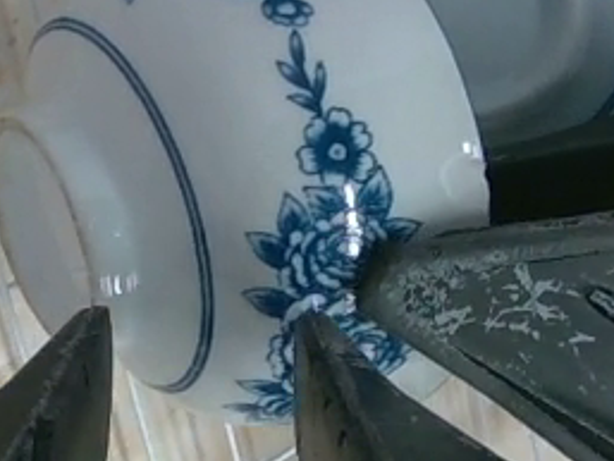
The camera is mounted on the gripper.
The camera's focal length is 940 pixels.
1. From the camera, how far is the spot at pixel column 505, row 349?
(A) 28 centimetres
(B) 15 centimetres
(B)
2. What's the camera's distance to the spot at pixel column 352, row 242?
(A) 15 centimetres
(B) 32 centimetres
(A)
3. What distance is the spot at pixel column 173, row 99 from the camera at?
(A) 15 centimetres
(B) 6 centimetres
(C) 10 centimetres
(A)
